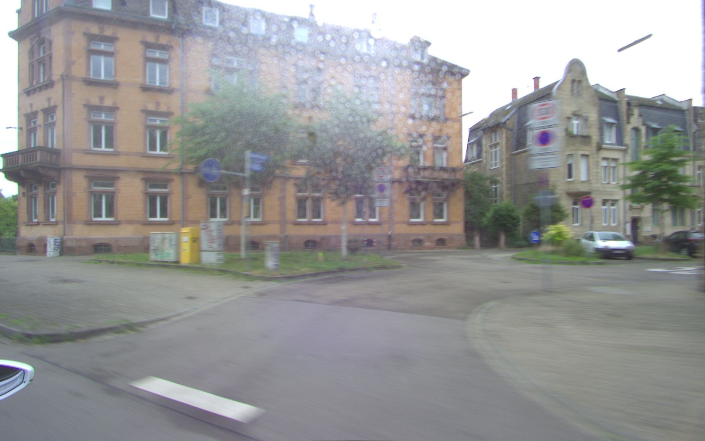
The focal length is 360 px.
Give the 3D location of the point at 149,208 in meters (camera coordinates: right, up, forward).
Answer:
(-11.68, 1.03, 20.73)

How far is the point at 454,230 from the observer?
26.9 meters

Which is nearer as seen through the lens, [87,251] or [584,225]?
[87,251]

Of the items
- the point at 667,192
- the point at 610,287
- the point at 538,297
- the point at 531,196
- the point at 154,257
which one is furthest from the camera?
the point at 531,196

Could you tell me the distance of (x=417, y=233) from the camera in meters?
25.8

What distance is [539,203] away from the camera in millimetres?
29514

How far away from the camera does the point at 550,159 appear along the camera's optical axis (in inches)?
333

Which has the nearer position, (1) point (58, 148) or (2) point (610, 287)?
(2) point (610, 287)

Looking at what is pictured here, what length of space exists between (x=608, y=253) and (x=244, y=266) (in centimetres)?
1796

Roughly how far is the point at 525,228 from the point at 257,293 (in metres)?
30.8

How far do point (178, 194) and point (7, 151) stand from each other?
9.59 metres

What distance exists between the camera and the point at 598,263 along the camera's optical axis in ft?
52.9

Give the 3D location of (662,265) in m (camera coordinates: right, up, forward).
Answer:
(13.95, -1.67, 16.21)

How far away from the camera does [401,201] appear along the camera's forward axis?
25.5 meters

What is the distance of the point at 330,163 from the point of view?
1419 centimetres

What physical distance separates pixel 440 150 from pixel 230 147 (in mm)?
18304

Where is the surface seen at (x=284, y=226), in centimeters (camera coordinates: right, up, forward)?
(-434, 6, 2290)

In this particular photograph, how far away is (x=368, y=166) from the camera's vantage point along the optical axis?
622 inches

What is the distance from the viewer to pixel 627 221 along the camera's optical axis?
32.7 metres

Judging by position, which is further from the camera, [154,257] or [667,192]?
[667,192]

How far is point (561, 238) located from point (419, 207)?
1009 centimetres

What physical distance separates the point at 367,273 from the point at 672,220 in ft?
124

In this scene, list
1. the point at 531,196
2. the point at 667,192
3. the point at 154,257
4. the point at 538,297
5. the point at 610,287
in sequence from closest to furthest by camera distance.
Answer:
1. the point at 538,297
2. the point at 610,287
3. the point at 154,257
4. the point at 667,192
5. the point at 531,196
